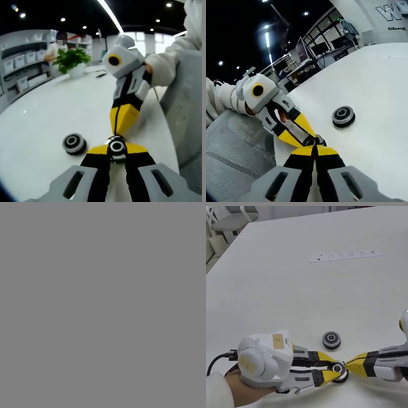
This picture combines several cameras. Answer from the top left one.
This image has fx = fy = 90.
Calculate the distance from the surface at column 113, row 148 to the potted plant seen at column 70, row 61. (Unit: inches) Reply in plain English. Straight line: 29.8 inches.
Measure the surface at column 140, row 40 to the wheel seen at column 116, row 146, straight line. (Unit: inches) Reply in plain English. ~213.3 inches
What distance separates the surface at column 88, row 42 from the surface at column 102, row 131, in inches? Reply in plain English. Around 190.6 inches, point to point.
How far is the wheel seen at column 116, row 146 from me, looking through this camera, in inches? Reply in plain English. Roughly 4.7 inches.
